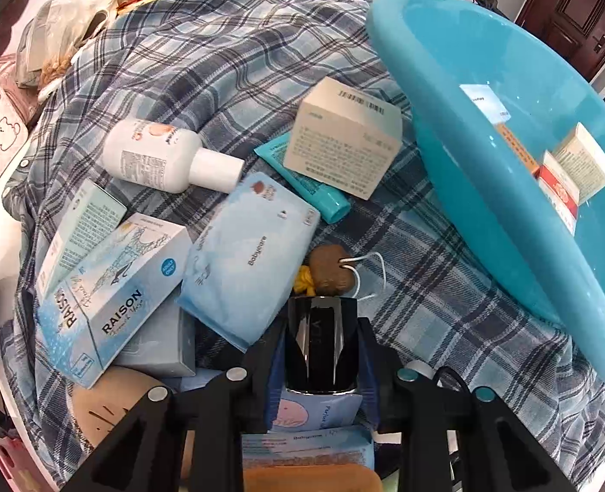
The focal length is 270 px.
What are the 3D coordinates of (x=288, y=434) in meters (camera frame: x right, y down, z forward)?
(-0.008, 0.089, 0.103)

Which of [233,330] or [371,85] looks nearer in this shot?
[233,330]

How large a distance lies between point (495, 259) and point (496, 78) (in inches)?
9.46

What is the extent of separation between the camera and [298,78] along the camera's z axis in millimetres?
201

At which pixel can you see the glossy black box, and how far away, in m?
(322, 344), 0.101 m

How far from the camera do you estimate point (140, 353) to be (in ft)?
0.319

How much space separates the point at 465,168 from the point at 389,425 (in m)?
0.076

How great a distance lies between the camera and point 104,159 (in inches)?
4.79

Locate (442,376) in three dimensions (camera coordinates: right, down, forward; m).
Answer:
(0.072, 0.068, 0.111)

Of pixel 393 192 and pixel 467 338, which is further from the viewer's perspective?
pixel 393 192

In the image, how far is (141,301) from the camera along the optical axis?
97 millimetres

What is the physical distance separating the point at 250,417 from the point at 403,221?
4.83 inches

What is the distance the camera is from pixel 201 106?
170 millimetres

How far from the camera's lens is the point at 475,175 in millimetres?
59

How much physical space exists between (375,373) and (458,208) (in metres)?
0.096

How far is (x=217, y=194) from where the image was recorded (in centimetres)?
15.7

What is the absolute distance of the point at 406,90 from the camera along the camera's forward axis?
0.073 meters

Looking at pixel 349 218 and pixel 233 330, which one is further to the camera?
pixel 349 218
